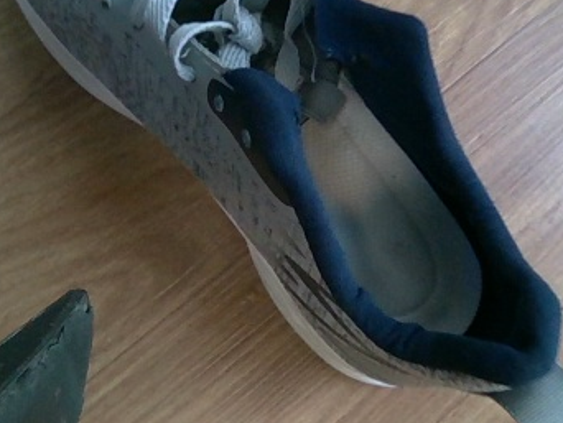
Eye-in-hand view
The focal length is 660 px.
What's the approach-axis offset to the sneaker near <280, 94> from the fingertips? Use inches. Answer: 3.2
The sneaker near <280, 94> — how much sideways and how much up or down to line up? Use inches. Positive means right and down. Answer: -0.6, 0.0
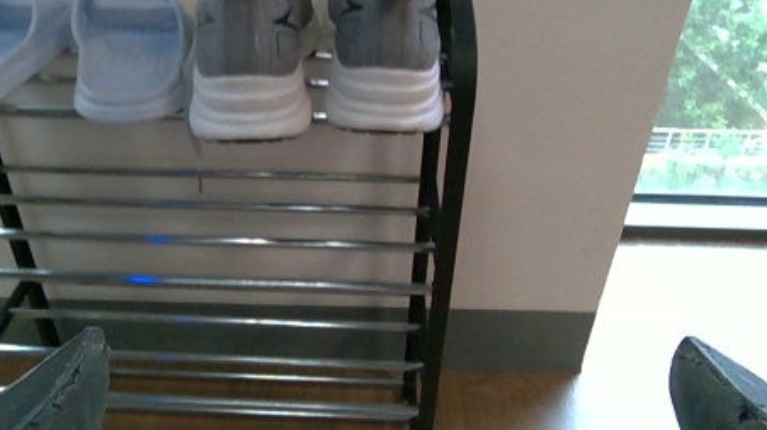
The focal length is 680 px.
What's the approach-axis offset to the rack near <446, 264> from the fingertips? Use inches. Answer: 13.3
